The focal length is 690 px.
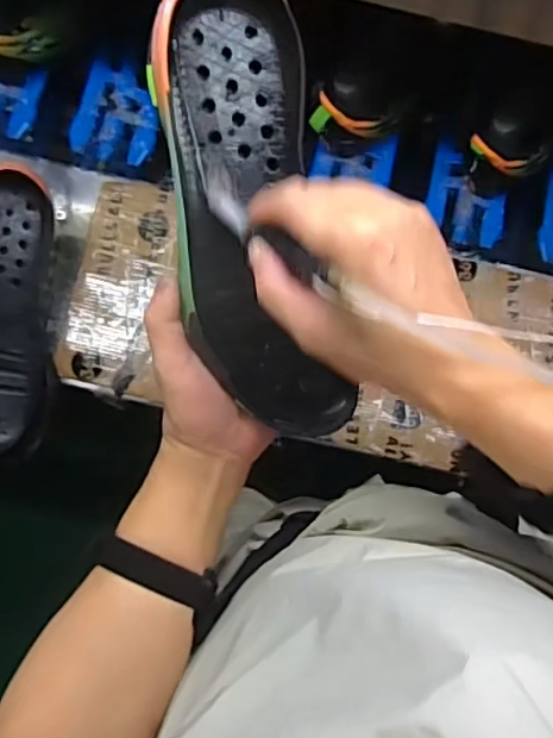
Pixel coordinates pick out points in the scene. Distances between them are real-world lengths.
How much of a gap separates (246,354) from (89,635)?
19.5 cm

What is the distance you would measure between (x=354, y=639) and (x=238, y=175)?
10.92 inches

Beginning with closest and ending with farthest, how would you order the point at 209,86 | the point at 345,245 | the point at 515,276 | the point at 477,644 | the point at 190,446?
the point at 477,644
the point at 345,245
the point at 209,86
the point at 190,446
the point at 515,276

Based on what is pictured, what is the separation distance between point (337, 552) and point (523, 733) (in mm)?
203

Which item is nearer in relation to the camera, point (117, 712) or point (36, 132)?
point (117, 712)

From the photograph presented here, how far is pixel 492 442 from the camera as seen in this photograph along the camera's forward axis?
1.078 ft

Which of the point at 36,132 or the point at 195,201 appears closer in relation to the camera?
the point at 195,201

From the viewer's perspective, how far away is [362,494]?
472 millimetres

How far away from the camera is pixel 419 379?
327 mm

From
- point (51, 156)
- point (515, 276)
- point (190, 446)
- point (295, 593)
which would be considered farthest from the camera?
point (51, 156)

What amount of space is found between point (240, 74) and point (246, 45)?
0.65 inches

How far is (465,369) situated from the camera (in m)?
0.32

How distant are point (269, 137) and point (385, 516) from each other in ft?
0.81

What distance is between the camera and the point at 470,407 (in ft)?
1.07

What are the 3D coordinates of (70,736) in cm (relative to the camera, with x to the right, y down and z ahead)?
(-11.5, 20.8, 40.2)

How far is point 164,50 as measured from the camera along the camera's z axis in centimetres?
39.7

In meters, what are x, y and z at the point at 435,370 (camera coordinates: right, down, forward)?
(0.077, 0.001, 0.324)

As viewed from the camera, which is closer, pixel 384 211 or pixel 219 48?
pixel 384 211

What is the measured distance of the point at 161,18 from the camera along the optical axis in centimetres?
38.8

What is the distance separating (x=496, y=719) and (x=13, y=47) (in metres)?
0.83

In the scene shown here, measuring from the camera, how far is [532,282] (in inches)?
30.03

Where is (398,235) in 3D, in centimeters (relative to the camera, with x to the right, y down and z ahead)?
(5.8, -6.2, 31.7)

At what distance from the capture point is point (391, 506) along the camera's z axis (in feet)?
1.44
